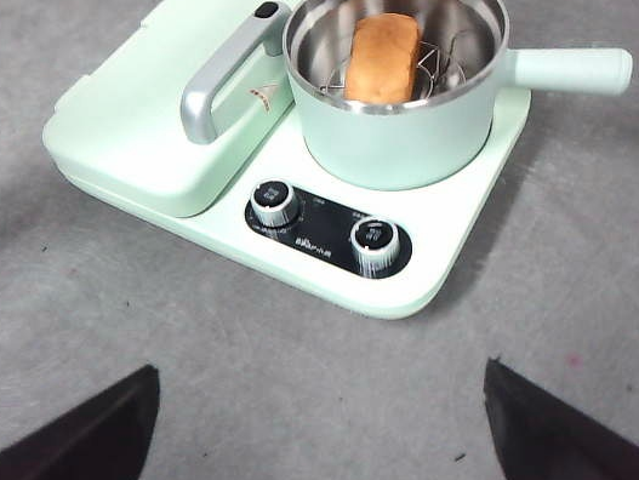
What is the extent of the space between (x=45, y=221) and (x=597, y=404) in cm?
48.4

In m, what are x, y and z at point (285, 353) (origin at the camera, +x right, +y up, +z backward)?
(-0.026, -0.086, -0.412)

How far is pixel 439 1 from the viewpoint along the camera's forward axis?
0.41m

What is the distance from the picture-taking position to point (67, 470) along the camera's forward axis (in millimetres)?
85

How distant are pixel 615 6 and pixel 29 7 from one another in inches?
27.74

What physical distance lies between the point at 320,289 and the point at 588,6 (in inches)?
17.31

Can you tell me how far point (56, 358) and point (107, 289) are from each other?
67 millimetres

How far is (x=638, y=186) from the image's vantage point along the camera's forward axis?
0.45 metres

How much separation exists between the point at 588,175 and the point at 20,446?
1.556 feet

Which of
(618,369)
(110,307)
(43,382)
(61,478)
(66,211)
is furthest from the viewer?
(66,211)

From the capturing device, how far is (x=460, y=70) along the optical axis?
0.41m

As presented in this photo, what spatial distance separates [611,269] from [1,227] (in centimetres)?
53.2

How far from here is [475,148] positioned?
409 mm

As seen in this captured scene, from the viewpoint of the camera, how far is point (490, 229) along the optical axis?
0.45 meters

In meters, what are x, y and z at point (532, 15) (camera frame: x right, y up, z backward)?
(0.225, 0.237, -0.583)

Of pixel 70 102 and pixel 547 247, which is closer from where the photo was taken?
pixel 547 247

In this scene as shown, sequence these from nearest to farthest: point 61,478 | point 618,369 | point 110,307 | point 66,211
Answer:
point 61,478
point 618,369
point 110,307
point 66,211

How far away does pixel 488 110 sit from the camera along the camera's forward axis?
0.39 m

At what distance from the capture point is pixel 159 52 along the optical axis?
1.610ft

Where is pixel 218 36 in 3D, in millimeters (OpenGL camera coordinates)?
(-89, 180, -489)

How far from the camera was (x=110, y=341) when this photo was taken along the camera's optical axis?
1.434 feet

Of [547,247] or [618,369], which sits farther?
[547,247]
